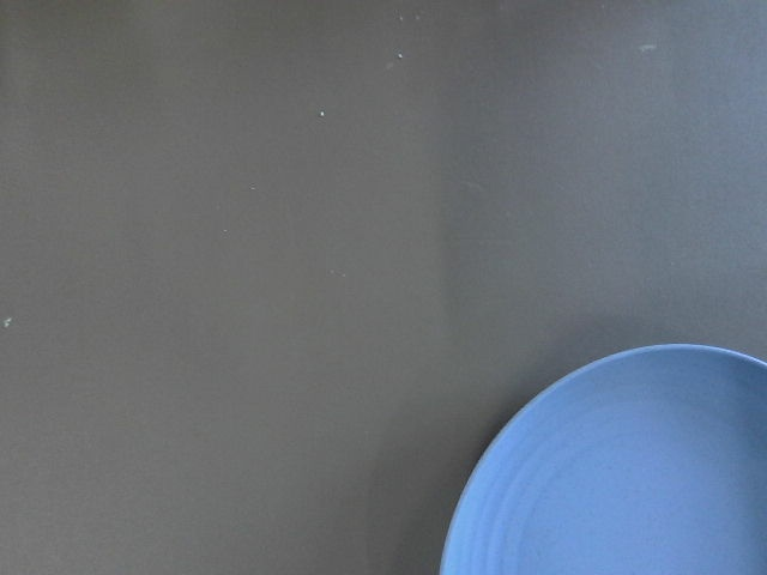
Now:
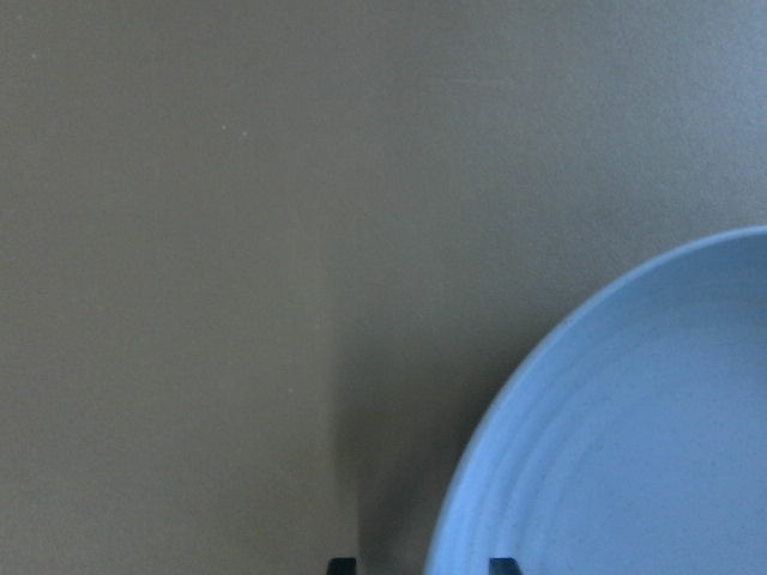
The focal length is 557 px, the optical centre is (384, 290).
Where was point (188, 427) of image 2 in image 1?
[304, 452]
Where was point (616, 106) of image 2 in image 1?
[580, 253]
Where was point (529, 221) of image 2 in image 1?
[520, 328]
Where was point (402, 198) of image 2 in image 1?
[438, 313]
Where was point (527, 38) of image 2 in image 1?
[522, 211]
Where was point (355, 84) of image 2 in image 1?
[411, 242]
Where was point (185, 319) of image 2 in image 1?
[304, 386]
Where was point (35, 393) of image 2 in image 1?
[216, 429]
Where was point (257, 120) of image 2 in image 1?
[351, 265]
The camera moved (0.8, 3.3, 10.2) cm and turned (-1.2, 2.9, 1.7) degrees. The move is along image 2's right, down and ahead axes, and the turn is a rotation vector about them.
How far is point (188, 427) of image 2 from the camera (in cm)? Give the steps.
Same point in image 1: (304, 452)
Lens distortion: small
Corrected for the turn = (304, 452) rotated by (1.2, -2.9, -1.7) degrees = (280, 443)
Disparity in x = 280 - 188 = 92 px
Pixels from centre = 280 - 384 = -104 px
Depth = (focal length × move right - pixels from centre × move ahead) / disparity = (557 × 0.8 - (-104) × 10.2) / 92 = (445.6 - (-1060.8)) / 92 = 1506.4 / 92 = 16.4 cm
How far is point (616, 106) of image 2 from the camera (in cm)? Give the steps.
Same point in image 1: (580, 253)
Lens distortion: small
Corrected for the turn = (580, 253) rotated by (1.2, -2.9, -1.7) degrees = (548, 237)
Disparity in y = 237 - 106 = 131 px
Pixels from centre = 237 - 290 = -53 px
Depth = (focal length × move down - pixels from centre × move ahead) / disparity = (557 × 3.3 - (-53) × 10.2) / 131 = (1838.1 - (-540.6)) / 131 = 2378.7 / 131 = 18.2 cm
